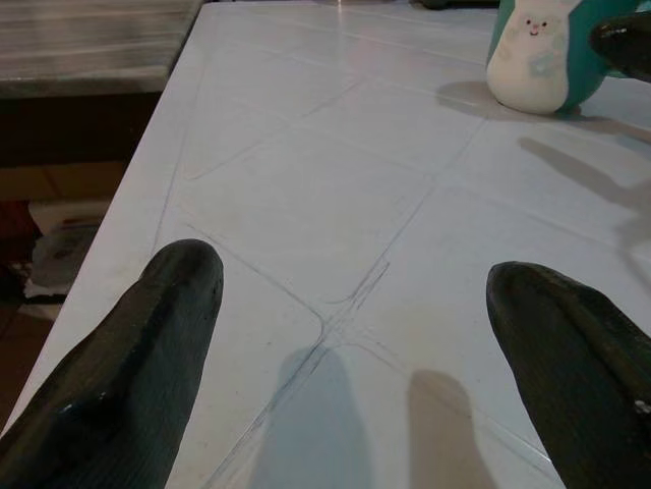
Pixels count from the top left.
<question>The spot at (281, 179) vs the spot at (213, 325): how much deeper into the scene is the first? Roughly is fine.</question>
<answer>Around 121 mm, I think.</answer>
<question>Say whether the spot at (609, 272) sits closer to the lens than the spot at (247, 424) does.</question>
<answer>no</answer>
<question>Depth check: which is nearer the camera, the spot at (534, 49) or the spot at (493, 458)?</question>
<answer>The nearer one is the spot at (493, 458).</answer>
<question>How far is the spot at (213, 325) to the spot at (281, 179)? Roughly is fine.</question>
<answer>Somewhere around 132 mm.</answer>
